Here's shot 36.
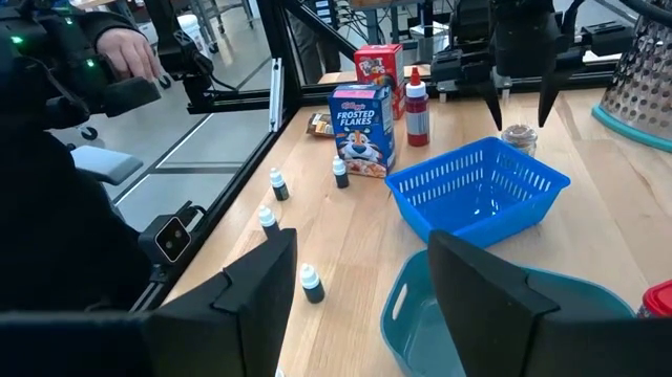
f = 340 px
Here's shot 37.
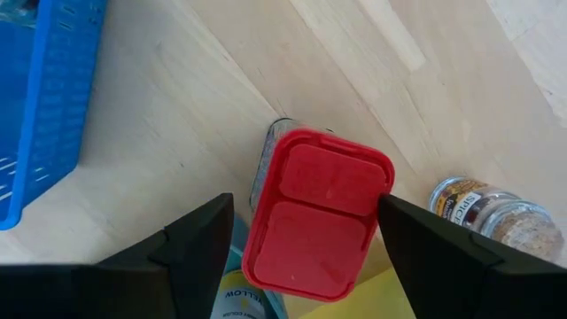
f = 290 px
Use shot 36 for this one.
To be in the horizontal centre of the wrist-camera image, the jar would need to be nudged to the left.
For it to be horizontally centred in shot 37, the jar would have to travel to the left.
